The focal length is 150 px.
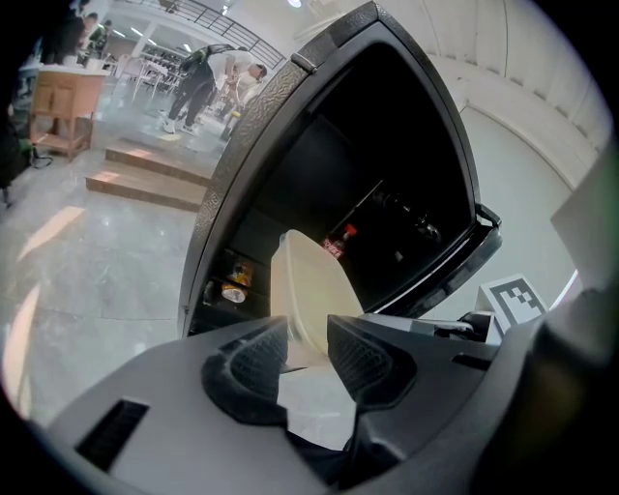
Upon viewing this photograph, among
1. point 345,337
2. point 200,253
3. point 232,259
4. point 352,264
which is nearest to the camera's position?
point 345,337

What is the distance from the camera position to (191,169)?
1125mm

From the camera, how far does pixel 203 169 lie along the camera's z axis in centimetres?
125.9

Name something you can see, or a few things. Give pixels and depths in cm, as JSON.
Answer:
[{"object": "container", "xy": [309, 295], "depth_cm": 15.3}]

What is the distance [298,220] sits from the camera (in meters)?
0.51

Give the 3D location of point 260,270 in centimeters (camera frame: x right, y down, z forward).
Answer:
(-12.1, 5.8, 34.6)

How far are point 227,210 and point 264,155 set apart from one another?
0.220ft

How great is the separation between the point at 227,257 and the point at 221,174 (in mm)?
264

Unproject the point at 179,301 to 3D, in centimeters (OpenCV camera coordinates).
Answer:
(-26.8, 11.3, 23.2)

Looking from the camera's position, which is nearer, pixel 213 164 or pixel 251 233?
pixel 251 233

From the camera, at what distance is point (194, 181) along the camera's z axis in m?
1.18

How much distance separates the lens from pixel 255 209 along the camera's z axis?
17.95 inches

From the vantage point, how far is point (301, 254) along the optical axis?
168 millimetres

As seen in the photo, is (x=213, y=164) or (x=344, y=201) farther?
(x=213, y=164)

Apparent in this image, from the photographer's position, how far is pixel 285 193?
1.469 feet

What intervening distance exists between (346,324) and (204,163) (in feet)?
6.58

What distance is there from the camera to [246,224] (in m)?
0.48
